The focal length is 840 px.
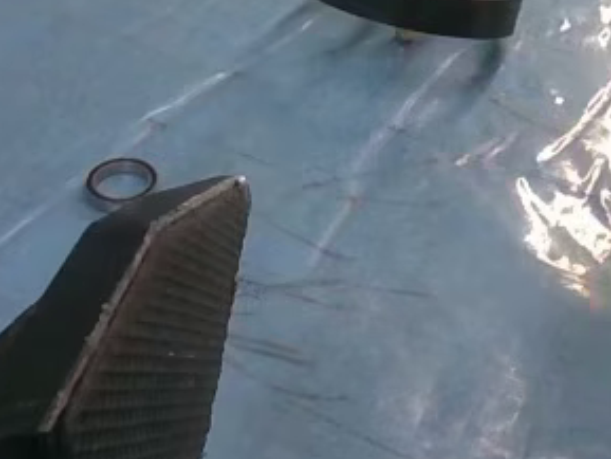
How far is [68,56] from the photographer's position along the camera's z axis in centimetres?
30.1

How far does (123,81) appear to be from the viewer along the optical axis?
29.0 centimetres

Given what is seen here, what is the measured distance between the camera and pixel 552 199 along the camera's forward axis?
0.250 metres

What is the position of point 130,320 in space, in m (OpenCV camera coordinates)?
(-0.014, 0.008, 0.075)

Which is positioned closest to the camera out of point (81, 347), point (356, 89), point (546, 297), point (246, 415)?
point (81, 347)

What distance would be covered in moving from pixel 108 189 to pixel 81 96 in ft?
0.160

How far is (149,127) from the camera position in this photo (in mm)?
272

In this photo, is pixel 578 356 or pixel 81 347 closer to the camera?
pixel 81 347

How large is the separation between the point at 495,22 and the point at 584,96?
0.043 m

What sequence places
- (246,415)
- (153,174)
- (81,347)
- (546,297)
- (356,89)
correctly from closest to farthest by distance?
(81,347), (246,415), (546,297), (153,174), (356,89)

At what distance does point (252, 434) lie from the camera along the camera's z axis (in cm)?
19.4

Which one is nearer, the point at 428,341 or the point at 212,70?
the point at 428,341

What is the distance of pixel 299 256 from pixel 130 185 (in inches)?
2.24

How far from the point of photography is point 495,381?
0.202 m

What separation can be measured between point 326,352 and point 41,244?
0.274ft

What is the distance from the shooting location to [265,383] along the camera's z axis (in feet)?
0.665

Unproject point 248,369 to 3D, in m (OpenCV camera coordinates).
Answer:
(-0.012, 0.033, 0.206)

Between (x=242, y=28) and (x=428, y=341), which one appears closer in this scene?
(x=428, y=341)

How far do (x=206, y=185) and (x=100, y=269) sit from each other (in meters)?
0.023

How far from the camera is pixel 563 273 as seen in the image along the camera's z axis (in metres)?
0.228

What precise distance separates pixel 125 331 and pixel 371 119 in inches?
8.29

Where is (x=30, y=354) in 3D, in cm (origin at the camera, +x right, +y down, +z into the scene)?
(-2.1, 1.0, 7.1)

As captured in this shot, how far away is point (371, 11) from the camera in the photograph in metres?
0.284
